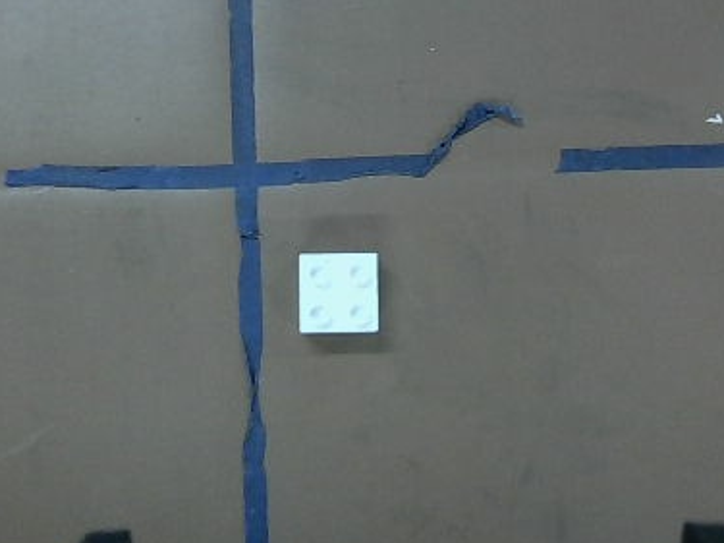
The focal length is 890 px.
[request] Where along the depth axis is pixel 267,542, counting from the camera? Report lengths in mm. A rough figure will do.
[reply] 375 mm
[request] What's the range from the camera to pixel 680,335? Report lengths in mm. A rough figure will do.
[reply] 381 mm
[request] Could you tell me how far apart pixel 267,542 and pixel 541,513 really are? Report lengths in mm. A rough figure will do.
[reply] 114 mm
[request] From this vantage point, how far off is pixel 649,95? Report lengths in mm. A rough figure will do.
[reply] 382 mm
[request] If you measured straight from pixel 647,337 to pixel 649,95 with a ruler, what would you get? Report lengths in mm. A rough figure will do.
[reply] 103 mm
